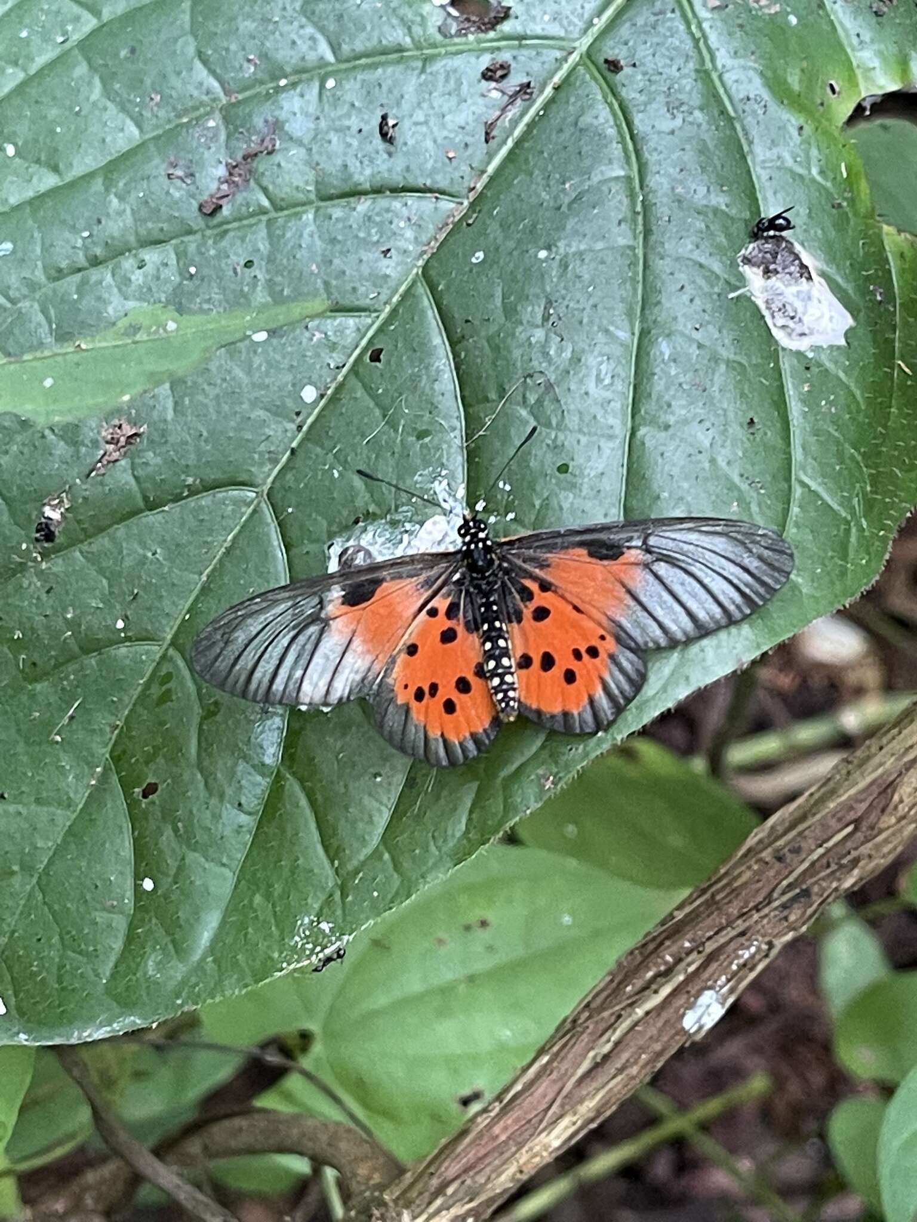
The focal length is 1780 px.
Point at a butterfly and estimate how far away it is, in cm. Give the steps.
Position in the image: (494, 629)
Endpoints: (200, 673), (787, 576)
Size in pixels = sqrt((787 - 200)^2 + (673 - 576)^2) = 595 px
Physical size: about 5.4 cm
Depth = focal length * physical size / size in pixels = 1780 * 5.4 / 595 = 16.2 cm
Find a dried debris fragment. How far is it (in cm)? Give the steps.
Position in the image: (791, 290)
Endpoints: (752, 230), (827, 346)
Size in pixels = sqrt((827 - 752)^2 + (346 - 230)^2) = 138 px
Physical size: about 1.2 cm
Depth = focal length * physical size / size in pixels = 1780 * 1.2 / 138 = 15.5 cm
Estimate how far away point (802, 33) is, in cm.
15.9
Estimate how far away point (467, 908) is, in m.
0.196
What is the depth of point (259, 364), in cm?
15.7
